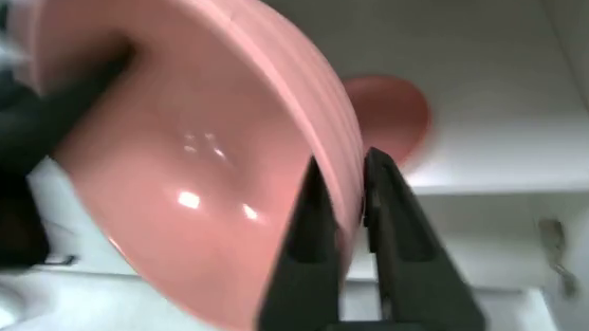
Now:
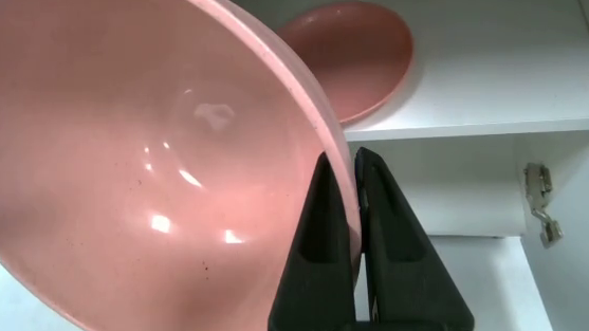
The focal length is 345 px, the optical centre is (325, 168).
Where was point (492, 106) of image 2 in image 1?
[502, 167]
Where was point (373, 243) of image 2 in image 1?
on the gripper
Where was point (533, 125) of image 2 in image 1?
[540, 185]
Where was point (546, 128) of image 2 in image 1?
[551, 188]
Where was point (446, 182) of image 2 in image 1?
[467, 234]
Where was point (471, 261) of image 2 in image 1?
[494, 315]
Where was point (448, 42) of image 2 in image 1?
[463, 112]
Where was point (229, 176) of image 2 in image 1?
hidden
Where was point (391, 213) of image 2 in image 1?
on the gripper
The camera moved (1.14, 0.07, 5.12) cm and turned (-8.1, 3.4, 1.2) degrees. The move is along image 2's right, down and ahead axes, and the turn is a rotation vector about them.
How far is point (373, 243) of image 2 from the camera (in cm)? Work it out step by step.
Same point in image 1: it moves with the camera, so can't triangulate
Depth ≈ 8.3 cm
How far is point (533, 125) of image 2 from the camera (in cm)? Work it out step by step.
Same point in image 1: (540, 185)
Lens distortion: small
Corrected for the turn = (540, 185) rotated by (8.1, -3.4, -1.2) degrees = (513, 132)
Shift in x = 513 - 533 = -20 px
Pixels from centre = 513 - 325 = 188 px
Depth = (focal length · move right - pixels from centre · move ahead) / shift = (345 · 1.14 - 188 · 5.12) / (-20) = (393.3 - 962.56) / (-20) = -569.26 / (-20) = 28.5 cm
